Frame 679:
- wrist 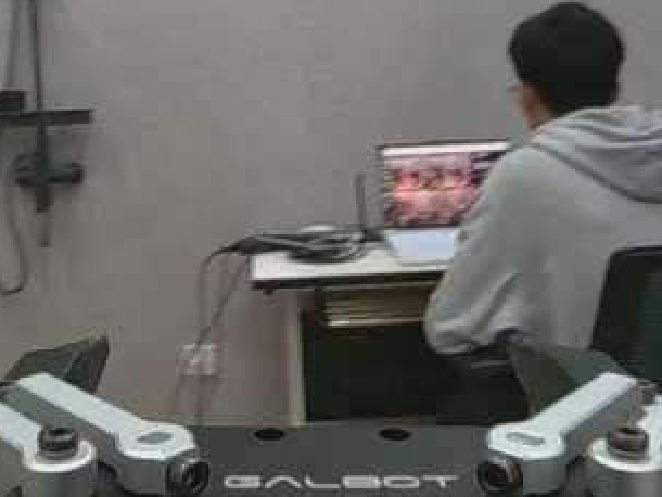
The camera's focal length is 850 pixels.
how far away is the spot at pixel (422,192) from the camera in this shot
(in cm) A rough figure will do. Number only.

220

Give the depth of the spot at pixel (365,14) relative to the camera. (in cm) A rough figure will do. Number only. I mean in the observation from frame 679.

231

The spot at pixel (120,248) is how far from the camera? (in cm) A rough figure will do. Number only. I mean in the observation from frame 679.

239

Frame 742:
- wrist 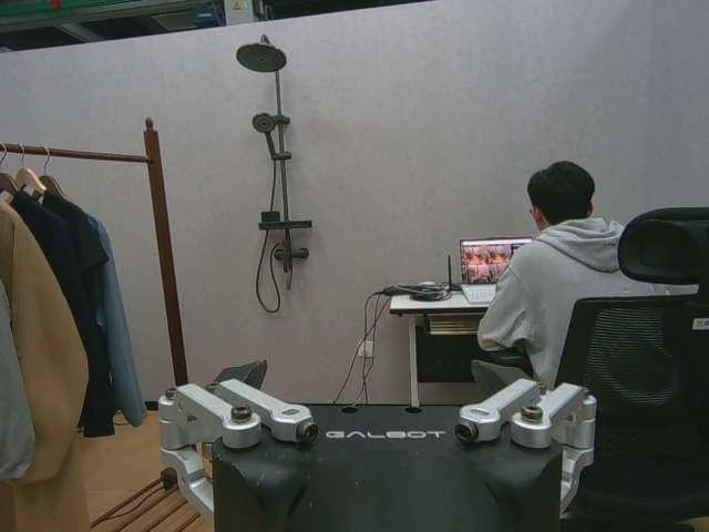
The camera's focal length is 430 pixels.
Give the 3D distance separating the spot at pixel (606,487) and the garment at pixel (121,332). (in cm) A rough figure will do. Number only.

144

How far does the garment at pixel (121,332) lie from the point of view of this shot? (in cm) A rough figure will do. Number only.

126

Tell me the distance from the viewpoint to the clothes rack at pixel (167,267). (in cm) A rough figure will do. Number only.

166

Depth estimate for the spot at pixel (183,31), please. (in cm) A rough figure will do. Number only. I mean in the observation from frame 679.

228

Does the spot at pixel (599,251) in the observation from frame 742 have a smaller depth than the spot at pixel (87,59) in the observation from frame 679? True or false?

True.

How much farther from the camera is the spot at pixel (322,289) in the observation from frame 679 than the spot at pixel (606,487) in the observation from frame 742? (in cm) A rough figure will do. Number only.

80

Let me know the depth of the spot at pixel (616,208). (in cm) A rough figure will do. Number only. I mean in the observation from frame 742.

216

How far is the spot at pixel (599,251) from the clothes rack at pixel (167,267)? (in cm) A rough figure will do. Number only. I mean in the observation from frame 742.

147

